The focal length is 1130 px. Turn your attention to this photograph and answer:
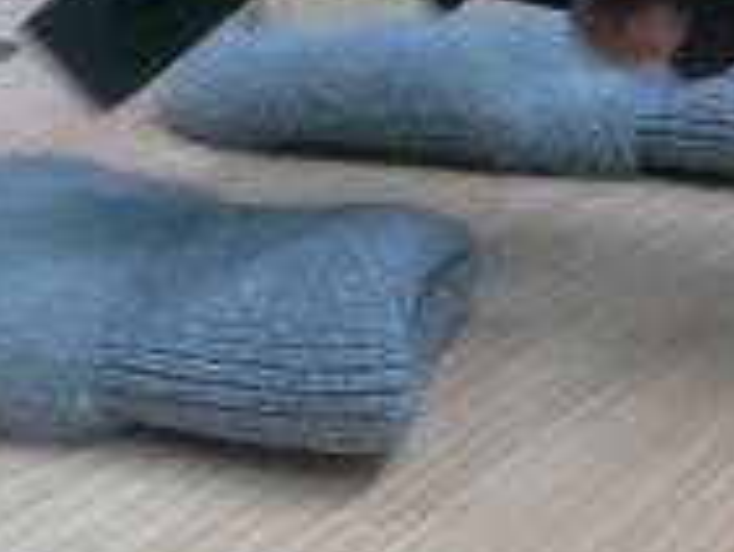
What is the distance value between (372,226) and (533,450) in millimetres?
56

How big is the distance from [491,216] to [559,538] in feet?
0.480

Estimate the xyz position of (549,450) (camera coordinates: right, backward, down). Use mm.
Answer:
(36, -234, 35)

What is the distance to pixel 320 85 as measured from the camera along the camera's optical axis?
368 mm

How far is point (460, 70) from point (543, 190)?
0.156 ft

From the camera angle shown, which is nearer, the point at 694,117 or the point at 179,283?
the point at 179,283

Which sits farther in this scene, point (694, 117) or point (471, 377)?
point (694, 117)

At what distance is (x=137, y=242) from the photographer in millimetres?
250

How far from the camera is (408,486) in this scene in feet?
0.725

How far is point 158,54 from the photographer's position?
0.698 ft

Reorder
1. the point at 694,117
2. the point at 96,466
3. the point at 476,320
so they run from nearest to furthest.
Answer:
the point at 96,466
the point at 476,320
the point at 694,117

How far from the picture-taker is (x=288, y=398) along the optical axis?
20.5 cm

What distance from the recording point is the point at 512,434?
0.239m

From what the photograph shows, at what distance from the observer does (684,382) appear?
0.860 feet

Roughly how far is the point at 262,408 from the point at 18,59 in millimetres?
315

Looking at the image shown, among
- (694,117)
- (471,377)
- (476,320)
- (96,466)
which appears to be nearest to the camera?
(96,466)

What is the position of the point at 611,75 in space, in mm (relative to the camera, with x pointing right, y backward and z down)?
(76, -368, -64)

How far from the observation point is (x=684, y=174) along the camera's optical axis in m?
0.377

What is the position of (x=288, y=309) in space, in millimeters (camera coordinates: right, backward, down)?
(-15, -214, 6)

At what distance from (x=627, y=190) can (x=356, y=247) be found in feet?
0.514

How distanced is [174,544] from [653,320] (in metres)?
0.139

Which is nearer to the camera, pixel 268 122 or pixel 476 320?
pixel 476 320

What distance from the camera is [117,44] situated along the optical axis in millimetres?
211
